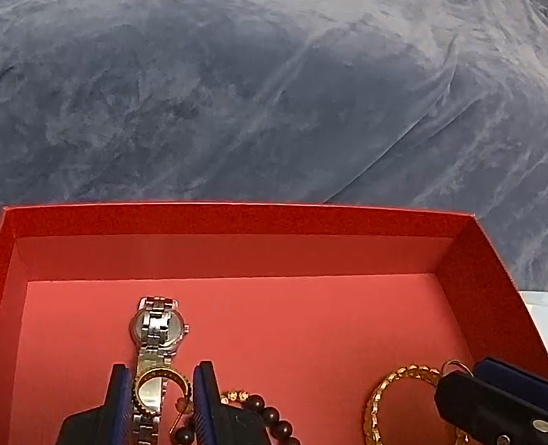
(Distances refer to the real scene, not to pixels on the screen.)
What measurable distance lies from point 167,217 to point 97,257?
0.039 meters

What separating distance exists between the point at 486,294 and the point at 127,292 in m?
0.187

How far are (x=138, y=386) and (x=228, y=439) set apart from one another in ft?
0.283

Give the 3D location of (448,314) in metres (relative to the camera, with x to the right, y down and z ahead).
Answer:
(0.104, 0.049, 0.235)

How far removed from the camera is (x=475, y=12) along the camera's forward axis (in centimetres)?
87.3

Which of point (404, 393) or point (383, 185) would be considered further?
point (383, 185)

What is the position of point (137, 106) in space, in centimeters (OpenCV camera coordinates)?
(-17.1, -15.4, 53.1)

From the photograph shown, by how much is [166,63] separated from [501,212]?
66.3 cm

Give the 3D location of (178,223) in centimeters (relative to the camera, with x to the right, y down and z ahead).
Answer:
(-4.1, 0.0, 18.3)

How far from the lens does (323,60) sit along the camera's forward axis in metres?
0.574

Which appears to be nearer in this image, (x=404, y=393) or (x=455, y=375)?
(x=455, y=375)

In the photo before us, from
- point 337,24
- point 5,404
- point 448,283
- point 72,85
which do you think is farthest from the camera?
point 337,24

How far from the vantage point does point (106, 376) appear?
161mm

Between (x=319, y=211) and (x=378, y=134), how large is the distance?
0.483 meters

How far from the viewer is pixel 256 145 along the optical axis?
1.957ft

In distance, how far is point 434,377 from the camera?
19.8 cm

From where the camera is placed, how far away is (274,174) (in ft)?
2.041

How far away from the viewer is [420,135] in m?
0.666

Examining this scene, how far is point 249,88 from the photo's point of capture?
561 millimetres

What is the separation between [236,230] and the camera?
194 millimetres

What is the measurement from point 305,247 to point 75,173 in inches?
17.76

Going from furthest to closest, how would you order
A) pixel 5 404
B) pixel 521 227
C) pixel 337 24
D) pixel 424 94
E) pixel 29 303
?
pixel 521 227 > pixel 424 94 > pixel 337 24 > pixel 29 303 > pixel 5 404

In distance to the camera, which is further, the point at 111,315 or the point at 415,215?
the point at 415,215
